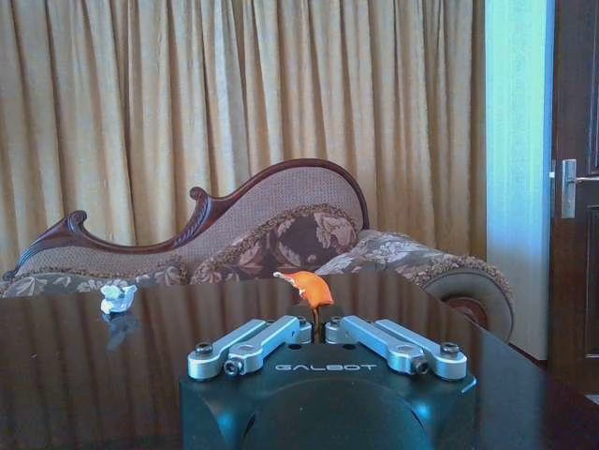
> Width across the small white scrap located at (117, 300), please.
Measured across, the small white scrap located at (117, 300) comes to 1.4 inches.
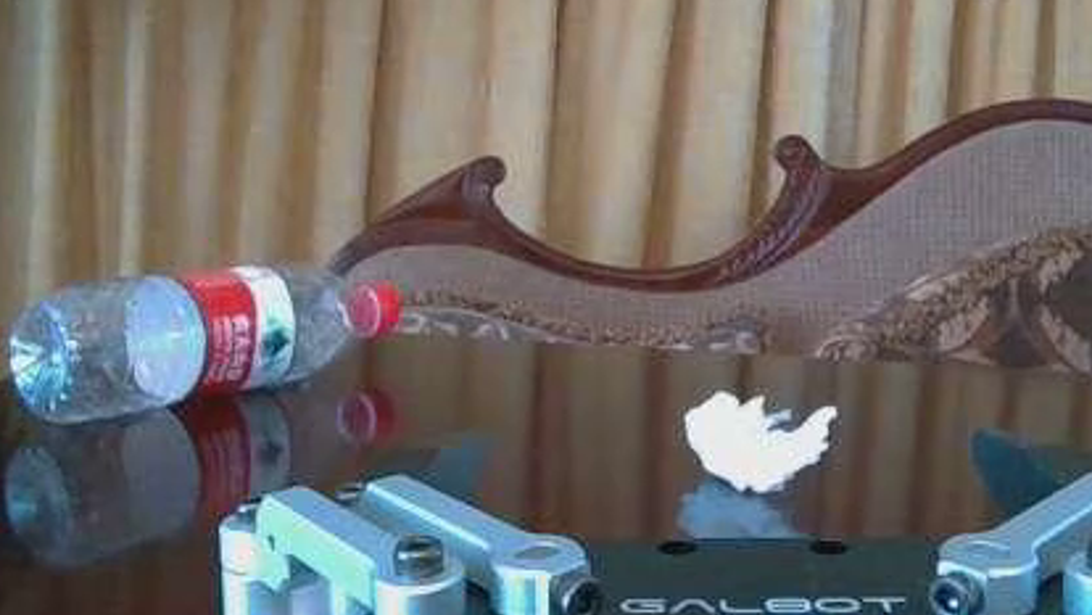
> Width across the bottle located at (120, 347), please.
Measured across, the bottle located at (120, 347) comes to 2.3 inches.
